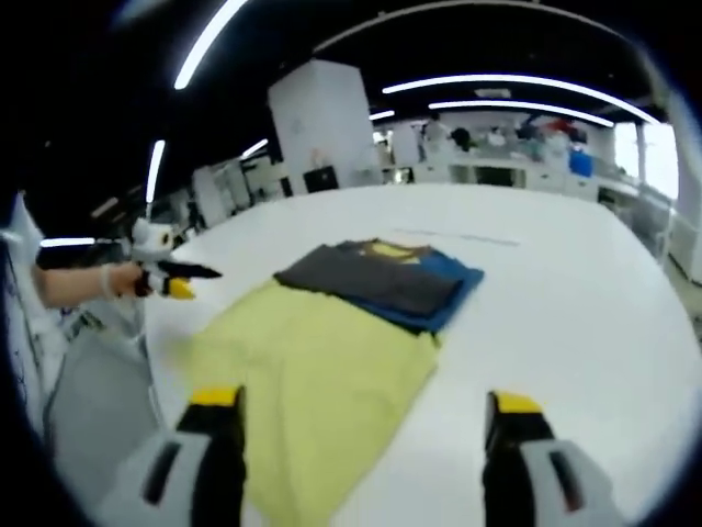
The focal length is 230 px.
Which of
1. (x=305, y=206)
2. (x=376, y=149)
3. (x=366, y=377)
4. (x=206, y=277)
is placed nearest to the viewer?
(x=366, y=377)

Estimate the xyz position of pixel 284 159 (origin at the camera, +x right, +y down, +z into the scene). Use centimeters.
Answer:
(-114.0, -182.8, 292.9)

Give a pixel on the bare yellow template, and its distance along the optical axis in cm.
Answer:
(318, 373), 22.2 cm

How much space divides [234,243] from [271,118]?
3.080 metres

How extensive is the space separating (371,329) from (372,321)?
1.5cm

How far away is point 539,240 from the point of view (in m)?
0.366

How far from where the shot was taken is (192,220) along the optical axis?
14.093 ft

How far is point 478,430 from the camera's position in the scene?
0.138m

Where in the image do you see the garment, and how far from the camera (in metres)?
[384,280], 0.341 metres

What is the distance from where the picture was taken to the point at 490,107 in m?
4.183

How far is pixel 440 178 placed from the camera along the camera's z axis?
2109 millimetres

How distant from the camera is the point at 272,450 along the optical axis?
0.149 m

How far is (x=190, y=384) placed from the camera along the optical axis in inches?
8.89

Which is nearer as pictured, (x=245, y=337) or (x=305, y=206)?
(x=245, y=337)

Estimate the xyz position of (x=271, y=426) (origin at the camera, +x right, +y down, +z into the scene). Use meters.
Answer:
(-0.084, 0.134, 0.172)

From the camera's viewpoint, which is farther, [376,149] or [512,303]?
[376,149]

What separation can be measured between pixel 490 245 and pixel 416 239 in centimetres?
15.6

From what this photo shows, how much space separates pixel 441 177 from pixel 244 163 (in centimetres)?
532.3

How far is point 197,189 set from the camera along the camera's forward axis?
4.255 meters
